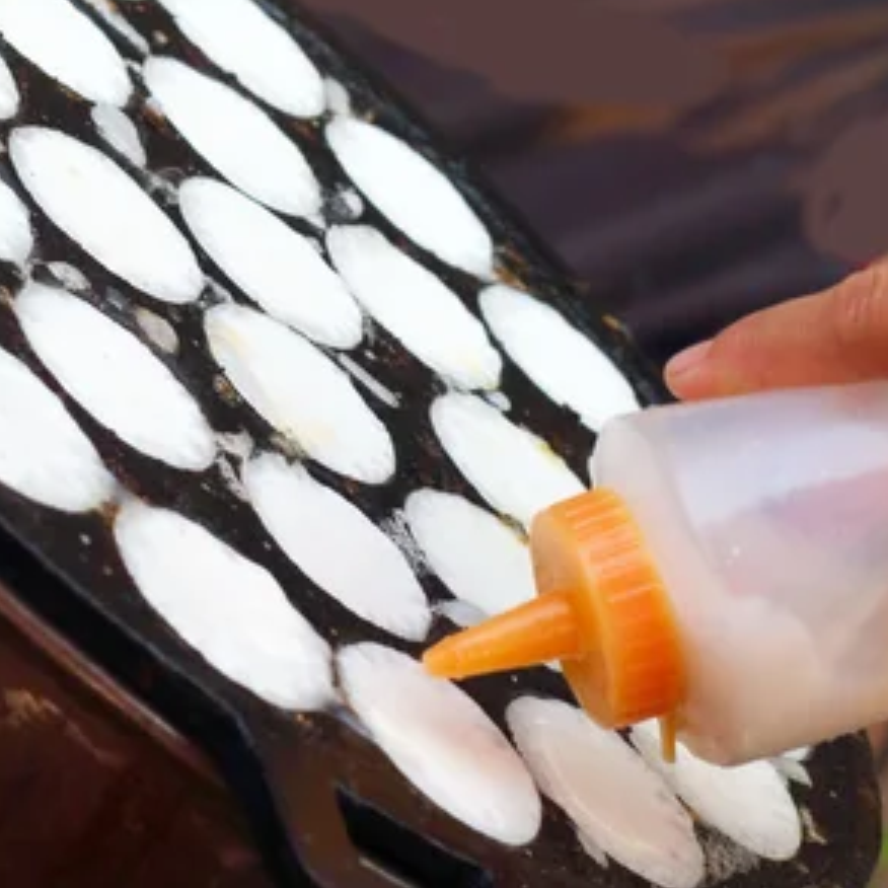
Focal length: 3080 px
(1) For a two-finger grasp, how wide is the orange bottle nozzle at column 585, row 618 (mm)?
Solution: Approximately 39 millimetres.
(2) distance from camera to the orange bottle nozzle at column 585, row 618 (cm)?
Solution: I'd say 57.8 centimetres.
